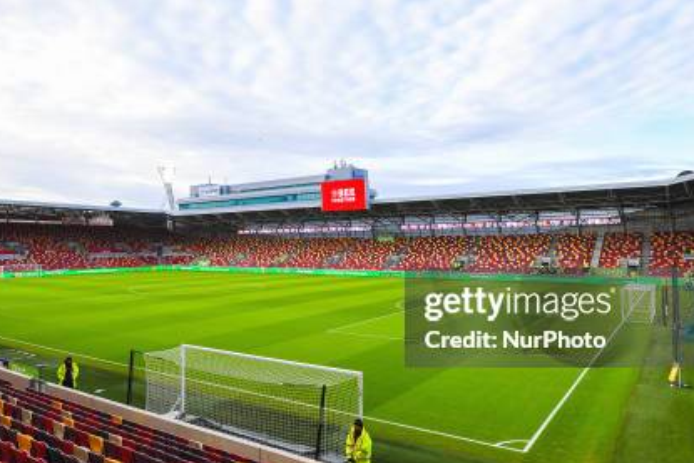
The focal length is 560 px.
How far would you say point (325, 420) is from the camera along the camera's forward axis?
12365mm

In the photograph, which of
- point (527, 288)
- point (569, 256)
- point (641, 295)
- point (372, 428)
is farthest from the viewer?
point (569, 256)

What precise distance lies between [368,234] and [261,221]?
52.7ft

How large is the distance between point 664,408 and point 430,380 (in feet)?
18.9

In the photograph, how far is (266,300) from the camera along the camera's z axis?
112ft

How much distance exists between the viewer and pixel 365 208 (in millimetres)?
58368

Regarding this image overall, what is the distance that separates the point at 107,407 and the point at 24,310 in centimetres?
2134

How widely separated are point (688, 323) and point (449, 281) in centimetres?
2588

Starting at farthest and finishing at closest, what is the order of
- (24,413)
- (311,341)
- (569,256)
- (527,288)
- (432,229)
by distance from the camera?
(432,229) > (569,256) > (527,288) > (311,341) > (24,413)

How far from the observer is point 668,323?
2651cm

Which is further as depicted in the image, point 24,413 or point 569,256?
point 569,256

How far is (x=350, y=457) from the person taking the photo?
9.22 metres

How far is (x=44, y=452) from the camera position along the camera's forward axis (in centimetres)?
730

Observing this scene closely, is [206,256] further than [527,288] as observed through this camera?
Yes

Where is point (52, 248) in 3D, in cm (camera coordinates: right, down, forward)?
(-3489, 198, 6386)

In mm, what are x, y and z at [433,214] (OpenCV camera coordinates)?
(10039, -2023, 65557)

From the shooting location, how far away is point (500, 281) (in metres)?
48.0

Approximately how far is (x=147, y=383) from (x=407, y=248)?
53.1 m

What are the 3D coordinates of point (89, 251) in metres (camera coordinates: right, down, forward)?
(-31.97, 2.47, 67.14)

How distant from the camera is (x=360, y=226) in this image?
72.9 meters

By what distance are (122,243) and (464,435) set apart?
69.9m

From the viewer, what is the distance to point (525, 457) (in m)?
11.0

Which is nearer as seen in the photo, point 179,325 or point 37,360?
point 37,360
